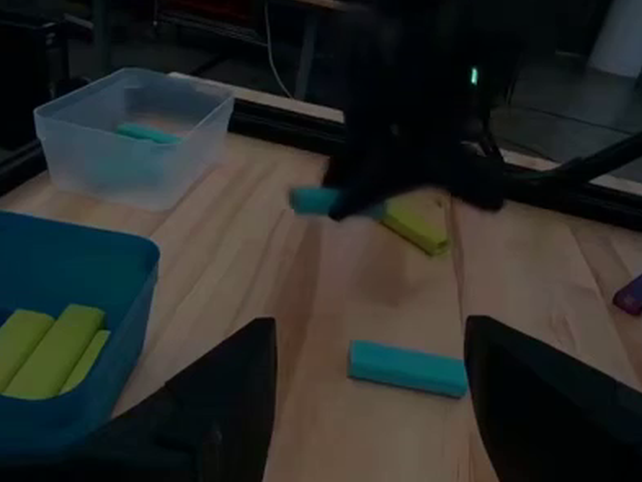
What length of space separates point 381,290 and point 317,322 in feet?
0.240

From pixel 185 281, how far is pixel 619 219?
515 millimetres

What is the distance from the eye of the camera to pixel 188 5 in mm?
3352

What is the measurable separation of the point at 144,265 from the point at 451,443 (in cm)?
20.6

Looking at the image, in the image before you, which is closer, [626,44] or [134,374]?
[134,374]

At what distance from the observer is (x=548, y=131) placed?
131.15 inches

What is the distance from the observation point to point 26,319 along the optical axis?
30.2 cm

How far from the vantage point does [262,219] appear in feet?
1.587

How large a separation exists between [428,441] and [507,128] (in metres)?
3.204

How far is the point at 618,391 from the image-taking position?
0.071 metres

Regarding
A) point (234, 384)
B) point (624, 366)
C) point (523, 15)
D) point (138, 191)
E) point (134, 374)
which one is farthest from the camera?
point (138, 191)

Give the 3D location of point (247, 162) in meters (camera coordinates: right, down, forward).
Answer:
(-0.080, -0.086, 0.582)

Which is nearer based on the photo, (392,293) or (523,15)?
(523,15)

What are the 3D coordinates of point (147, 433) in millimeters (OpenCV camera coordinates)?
(-20, 22, 60)

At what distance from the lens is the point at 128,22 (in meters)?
3.616

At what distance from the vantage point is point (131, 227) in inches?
17.06

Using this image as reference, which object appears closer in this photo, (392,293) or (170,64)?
(392,293)

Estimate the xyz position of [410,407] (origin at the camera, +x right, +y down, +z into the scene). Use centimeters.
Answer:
(5.5, 10.2, 32.2)

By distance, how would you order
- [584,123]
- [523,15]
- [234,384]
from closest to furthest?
[234,384] < [523,15] < [584,123]

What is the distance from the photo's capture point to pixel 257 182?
1.797 feet

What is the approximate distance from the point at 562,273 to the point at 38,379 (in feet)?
1.454

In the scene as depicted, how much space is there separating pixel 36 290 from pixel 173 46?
3.524 meters

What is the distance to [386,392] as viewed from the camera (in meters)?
0.329
